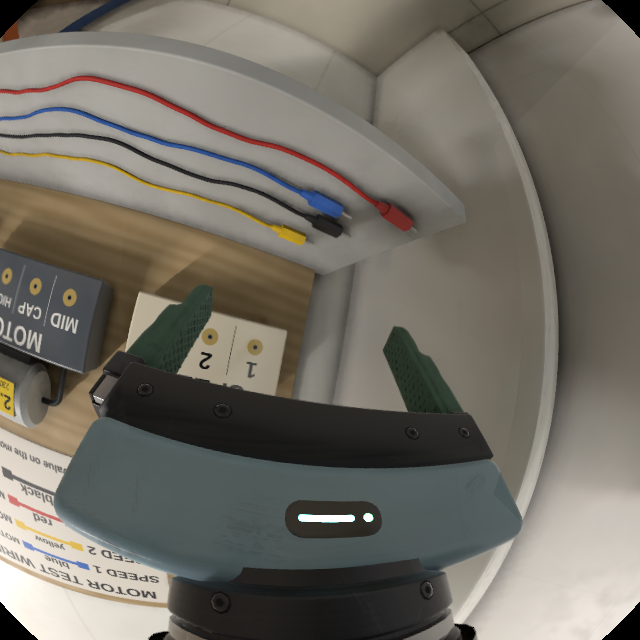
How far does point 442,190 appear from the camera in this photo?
0.178 meters

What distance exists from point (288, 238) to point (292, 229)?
1.1cm

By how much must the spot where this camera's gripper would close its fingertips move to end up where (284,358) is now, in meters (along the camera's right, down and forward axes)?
(-0.040, 0.053, 0.200)

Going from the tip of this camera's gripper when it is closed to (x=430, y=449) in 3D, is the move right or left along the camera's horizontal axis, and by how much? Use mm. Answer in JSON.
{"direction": "right", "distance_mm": 40}

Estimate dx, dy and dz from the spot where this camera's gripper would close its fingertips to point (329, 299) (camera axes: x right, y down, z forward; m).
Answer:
(0.025, -0.034, 0.262)

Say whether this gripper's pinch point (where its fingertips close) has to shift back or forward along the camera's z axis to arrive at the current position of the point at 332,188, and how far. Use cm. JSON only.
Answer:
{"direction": "forward", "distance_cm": 4.3}

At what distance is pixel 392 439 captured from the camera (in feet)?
0.198

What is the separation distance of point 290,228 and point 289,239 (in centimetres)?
1.3

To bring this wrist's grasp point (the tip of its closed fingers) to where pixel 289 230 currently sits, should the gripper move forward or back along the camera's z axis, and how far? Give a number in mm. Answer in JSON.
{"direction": "forward", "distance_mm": 114}

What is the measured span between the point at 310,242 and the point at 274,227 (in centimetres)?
4.6

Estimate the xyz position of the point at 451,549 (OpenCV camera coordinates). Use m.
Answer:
(0.027, 0.048, 0.033)

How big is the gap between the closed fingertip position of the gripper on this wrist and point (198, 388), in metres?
0.098

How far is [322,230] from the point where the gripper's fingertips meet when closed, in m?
0.128

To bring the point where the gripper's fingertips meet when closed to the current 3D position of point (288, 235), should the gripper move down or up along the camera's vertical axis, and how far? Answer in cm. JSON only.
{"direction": "up", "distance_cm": 9.3}

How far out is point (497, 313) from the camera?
0.209 m

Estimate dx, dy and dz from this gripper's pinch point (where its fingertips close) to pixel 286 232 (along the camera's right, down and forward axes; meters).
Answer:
(-0.026, -0.095, 0.114)

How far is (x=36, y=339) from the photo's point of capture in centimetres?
14.8

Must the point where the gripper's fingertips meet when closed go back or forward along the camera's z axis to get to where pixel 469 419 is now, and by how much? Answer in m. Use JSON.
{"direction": "back", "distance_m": 0.079}

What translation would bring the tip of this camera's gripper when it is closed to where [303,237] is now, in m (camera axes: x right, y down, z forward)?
(-0.008, -0.092, 0.124)

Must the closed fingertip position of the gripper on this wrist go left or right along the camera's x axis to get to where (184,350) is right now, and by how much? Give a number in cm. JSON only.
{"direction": "left", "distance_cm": 5.2}
